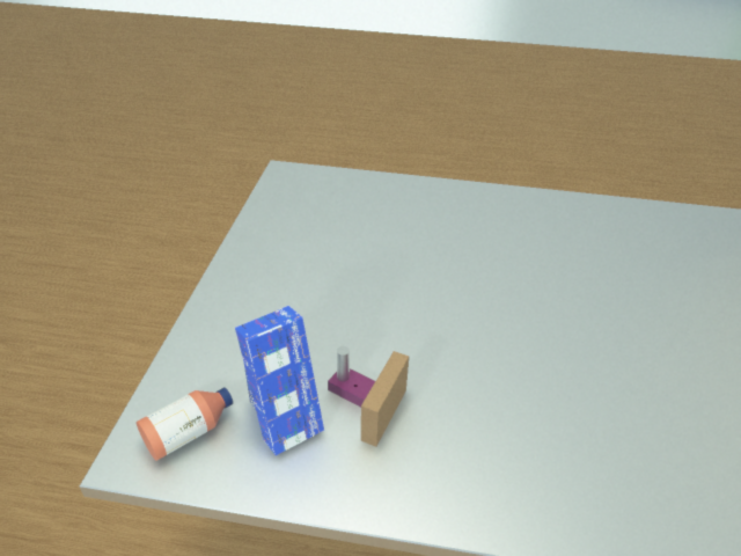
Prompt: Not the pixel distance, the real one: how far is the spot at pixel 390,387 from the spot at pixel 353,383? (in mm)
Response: around 101 mm

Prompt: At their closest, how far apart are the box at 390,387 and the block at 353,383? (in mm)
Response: around 7 mm

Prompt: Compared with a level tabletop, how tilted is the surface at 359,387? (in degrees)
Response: around 1°

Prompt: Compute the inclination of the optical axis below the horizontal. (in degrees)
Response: around 40°

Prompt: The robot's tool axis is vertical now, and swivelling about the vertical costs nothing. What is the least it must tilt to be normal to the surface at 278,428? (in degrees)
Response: around 76°

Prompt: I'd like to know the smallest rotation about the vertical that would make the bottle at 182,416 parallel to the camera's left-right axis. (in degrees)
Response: around 40°

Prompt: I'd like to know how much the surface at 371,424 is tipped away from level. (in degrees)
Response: around 90°

